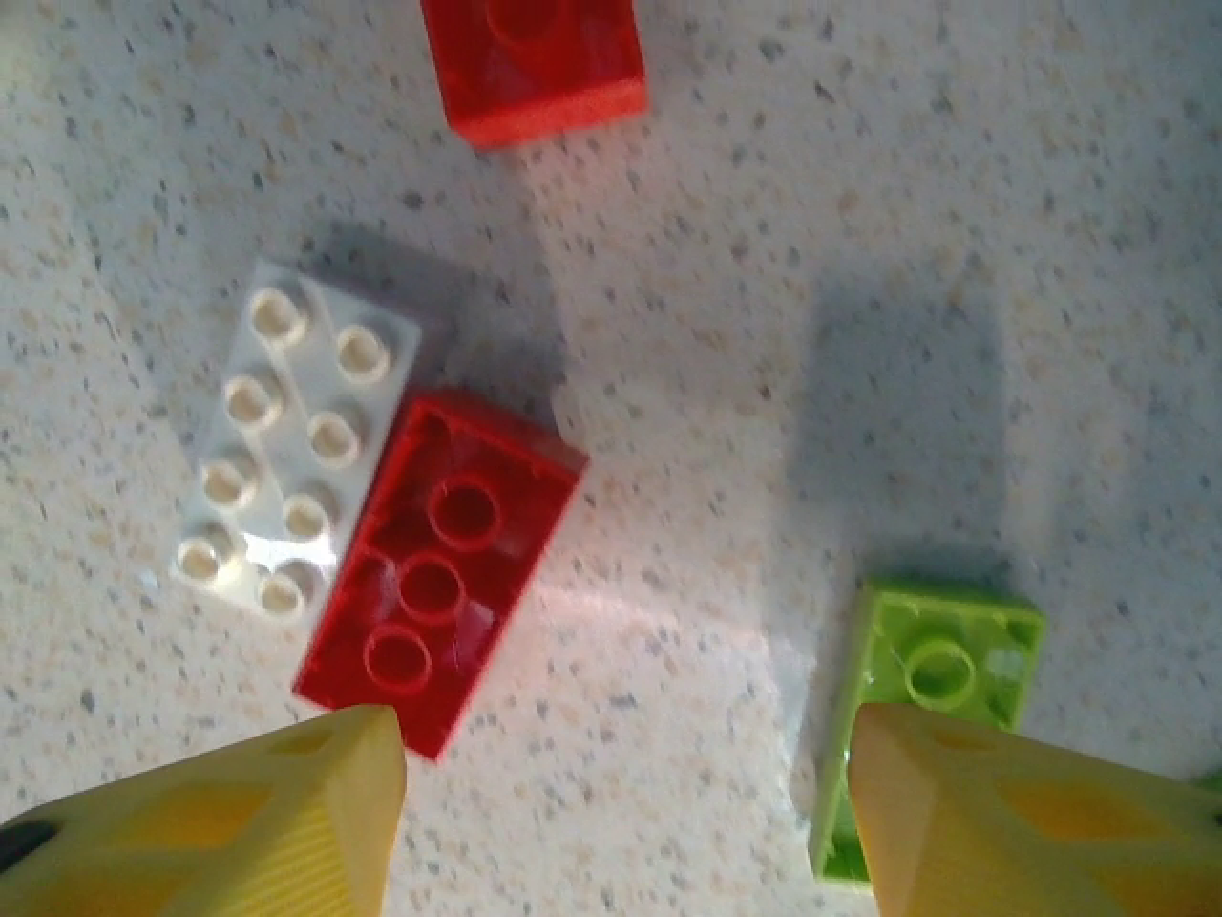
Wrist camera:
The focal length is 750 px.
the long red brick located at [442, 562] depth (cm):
13.4
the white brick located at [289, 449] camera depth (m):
0.134
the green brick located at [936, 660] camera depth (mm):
144
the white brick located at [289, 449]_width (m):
0.031
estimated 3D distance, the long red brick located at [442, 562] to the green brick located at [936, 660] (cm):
9.6
